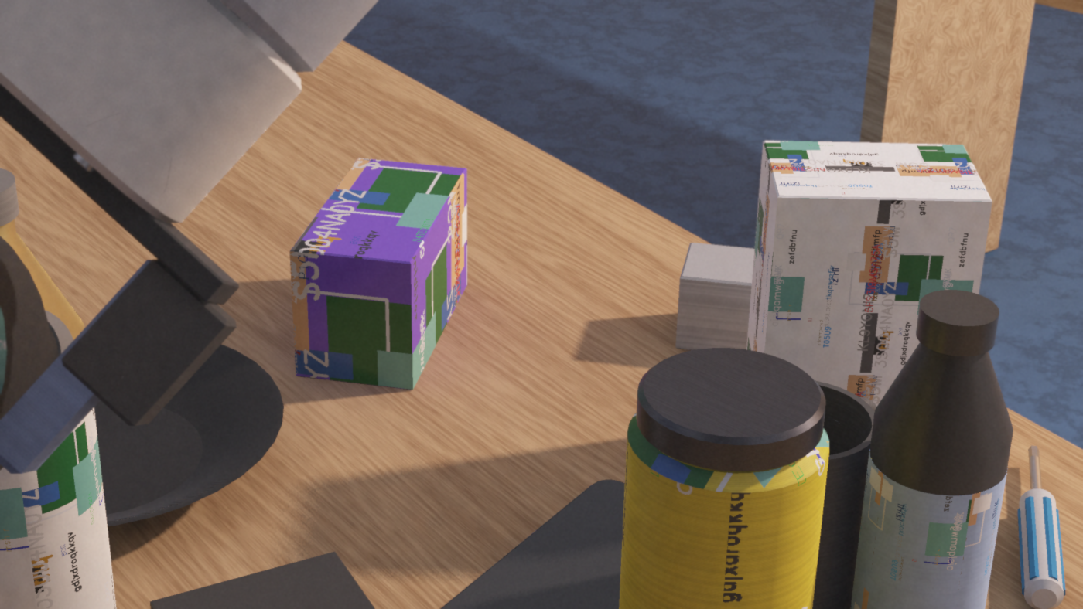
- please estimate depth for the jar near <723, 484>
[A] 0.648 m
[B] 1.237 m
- [A] 0.648 m
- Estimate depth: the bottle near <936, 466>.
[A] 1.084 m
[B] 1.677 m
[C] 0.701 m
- [C] 0.701 m
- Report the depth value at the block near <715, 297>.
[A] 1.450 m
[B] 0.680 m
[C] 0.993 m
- [C] 0.993 m
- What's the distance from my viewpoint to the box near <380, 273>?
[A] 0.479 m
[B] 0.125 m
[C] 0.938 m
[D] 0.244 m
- [C] 0.938 m
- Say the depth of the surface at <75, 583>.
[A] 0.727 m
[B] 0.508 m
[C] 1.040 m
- [A] 0.727 m
